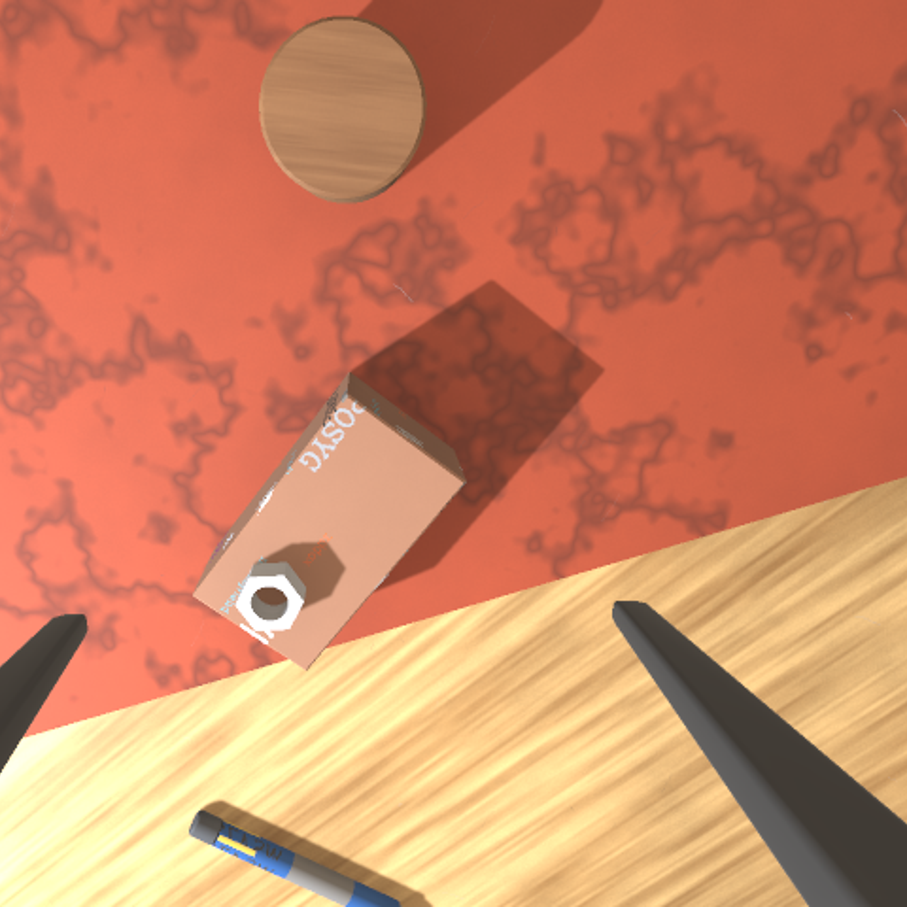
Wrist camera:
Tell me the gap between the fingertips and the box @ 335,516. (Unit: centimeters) 11.5 cm
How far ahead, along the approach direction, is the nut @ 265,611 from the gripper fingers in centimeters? 10.8 cm
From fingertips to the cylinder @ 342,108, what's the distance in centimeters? 14.2 cm
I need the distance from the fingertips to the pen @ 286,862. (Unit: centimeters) 24.5 cm
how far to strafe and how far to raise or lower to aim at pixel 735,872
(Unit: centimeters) Right by 17.1 cm, down by 20.5 cm
